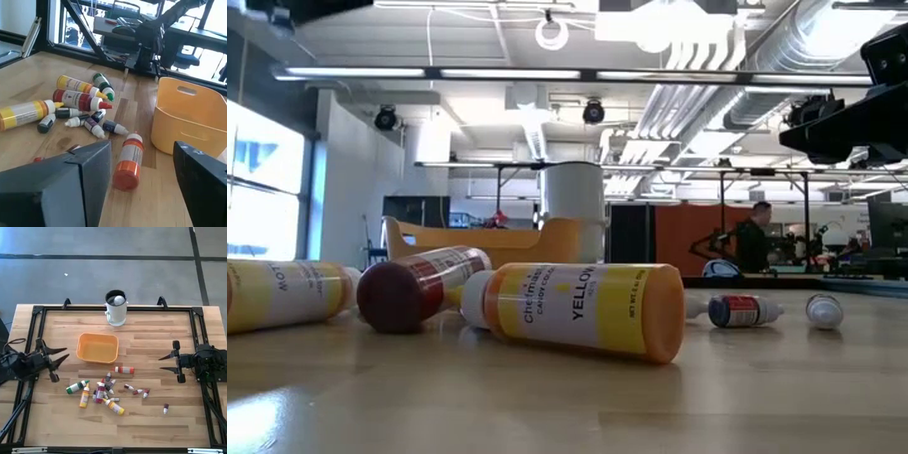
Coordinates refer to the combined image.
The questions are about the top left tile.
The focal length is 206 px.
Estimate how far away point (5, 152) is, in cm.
28.5
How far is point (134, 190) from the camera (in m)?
0.278
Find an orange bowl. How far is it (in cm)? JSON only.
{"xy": [191, 123], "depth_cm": 30.2}
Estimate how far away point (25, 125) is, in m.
0.347
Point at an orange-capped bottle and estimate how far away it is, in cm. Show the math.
Position in the image: (128, 160)
Endpoints: (119, 160), (141, 163)
Apparent size = sqrt((141 - 119)**2 + (163 - 160)**2) = 22 px
Real size ~ 3.1 cm
Depth = focal length * real size / apparent size = 206 * 3.1 / 22 = 29.0 cm
